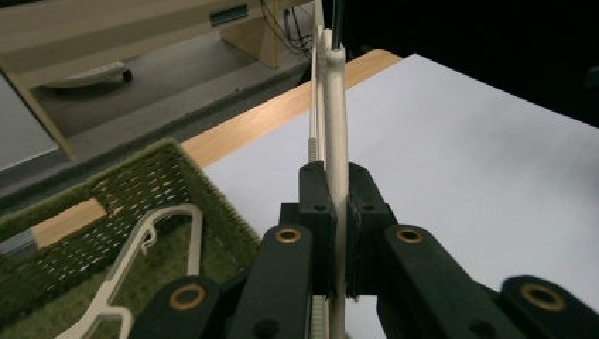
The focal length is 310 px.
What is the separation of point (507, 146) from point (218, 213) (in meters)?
0.49

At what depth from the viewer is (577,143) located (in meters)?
0.52

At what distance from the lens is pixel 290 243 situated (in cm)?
6.9

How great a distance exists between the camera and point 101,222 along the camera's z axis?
0.32 m

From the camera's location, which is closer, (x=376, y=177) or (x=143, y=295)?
(x=143, y=295)

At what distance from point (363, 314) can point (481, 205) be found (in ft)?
0.78

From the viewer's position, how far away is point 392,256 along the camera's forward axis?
0.07 m

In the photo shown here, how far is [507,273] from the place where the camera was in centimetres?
35.8

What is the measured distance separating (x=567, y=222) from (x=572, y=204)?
4.1 centimetres

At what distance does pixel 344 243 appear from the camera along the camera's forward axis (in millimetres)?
88

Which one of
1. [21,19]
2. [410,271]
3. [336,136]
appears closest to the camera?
[410,271]

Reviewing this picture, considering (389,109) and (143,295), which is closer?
(143,295)

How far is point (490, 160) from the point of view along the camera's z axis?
48.9cm

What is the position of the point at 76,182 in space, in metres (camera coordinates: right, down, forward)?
(-0.946, 0.057, 1.292)

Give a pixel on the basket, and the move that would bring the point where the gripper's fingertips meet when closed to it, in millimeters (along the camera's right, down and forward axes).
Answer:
(144, 173), offset (-174, -4, 210)

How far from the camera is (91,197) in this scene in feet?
0.96

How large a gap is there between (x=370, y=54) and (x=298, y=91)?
0.25 m

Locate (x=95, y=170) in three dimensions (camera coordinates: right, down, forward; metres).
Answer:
(-0.884, 0.003, 1.317)
